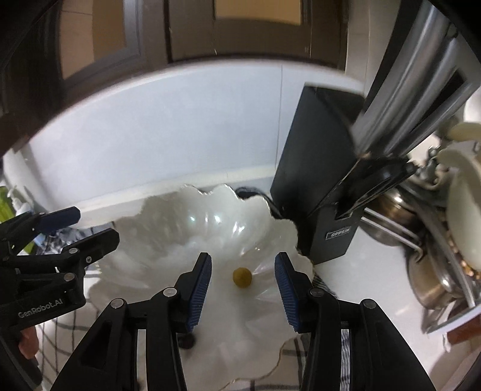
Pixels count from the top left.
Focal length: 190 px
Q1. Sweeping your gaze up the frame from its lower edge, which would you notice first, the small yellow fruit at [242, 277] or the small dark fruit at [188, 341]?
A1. the small dark fruit

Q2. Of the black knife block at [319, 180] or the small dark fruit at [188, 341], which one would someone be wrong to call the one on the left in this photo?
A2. the black knife block

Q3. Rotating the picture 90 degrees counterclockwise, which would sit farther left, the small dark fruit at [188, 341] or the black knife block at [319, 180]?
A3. the black knife block

